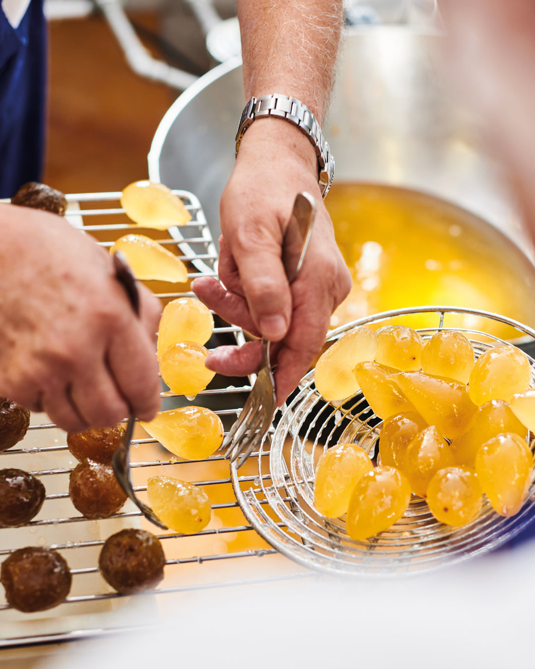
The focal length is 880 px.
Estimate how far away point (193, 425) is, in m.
0.548
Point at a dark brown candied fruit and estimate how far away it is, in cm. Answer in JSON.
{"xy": [132, 561], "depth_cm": 49.1}
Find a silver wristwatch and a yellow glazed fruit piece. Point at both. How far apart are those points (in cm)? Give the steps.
Silver wristwatch: pixel (296, 120), depth ~ 59.5 cm
Yellow glazed fruit piece: pixel (187, 431), depth ~ 54.6 cm
Offset in the image plane ~ 21.6 cm
Depth offset = 59.5 - 54.6 = 4.9 cm
Distance = sqrt(offset in the image plane**2 + depth offset**2) = sqrt(21.6**2 + 4.9**2) = 22.1 cm
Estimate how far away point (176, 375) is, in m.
0.575
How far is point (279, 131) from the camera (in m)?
0.589
